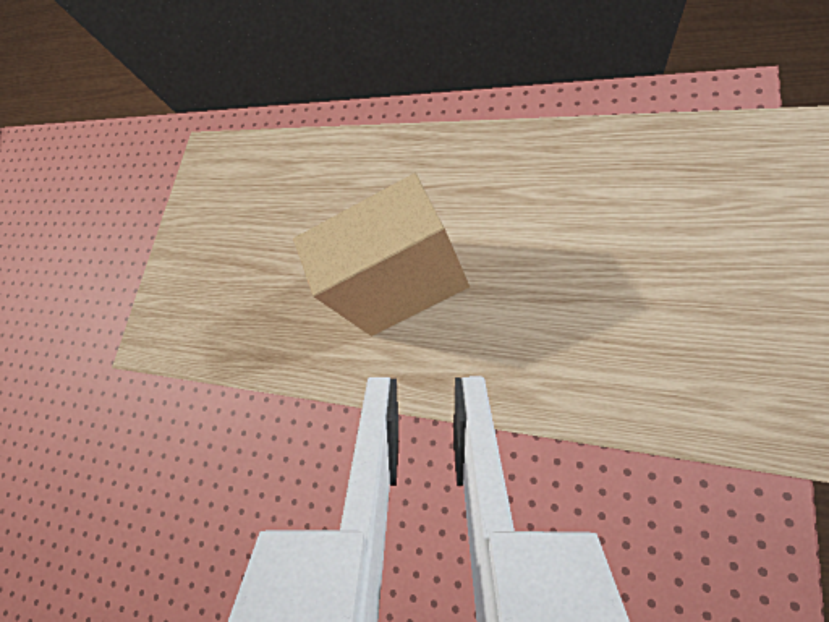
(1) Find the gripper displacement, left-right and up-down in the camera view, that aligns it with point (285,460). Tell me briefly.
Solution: 9.6 centimetres to the left and 16.8 centimetres down.
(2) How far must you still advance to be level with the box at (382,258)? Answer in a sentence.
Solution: The box is 13.8 centimetres ahead.
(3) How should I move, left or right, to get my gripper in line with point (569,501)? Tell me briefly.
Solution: Confirmed: right.
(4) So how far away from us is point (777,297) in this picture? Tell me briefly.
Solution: Somewhere near 26.8 centimetres.
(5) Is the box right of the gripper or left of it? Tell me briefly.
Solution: Left, no doubt.
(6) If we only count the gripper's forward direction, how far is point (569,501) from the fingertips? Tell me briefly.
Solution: Something like 9.9 centimetres.
